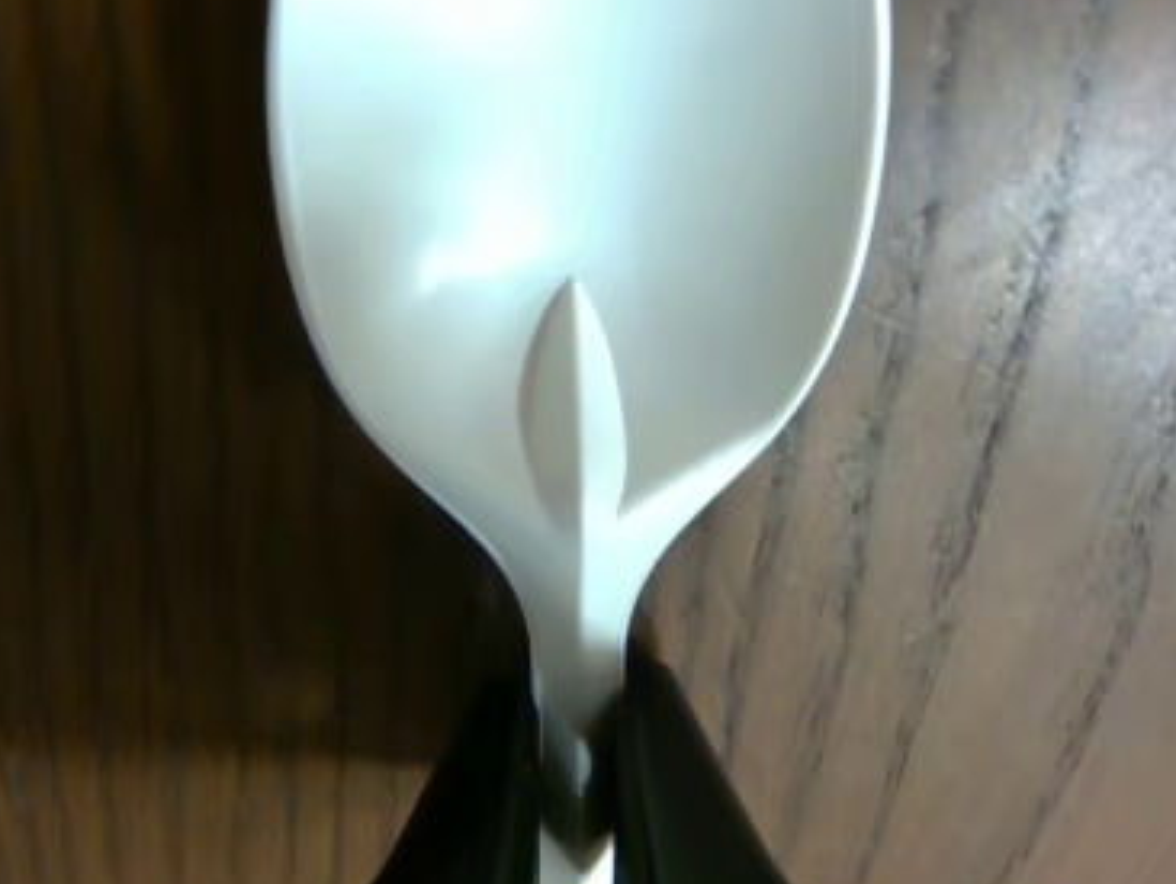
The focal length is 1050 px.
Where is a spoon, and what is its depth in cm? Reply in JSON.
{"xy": [576, 53], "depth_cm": 6.8}
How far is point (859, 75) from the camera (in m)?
0.068
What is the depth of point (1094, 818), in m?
0.103
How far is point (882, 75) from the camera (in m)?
0.068
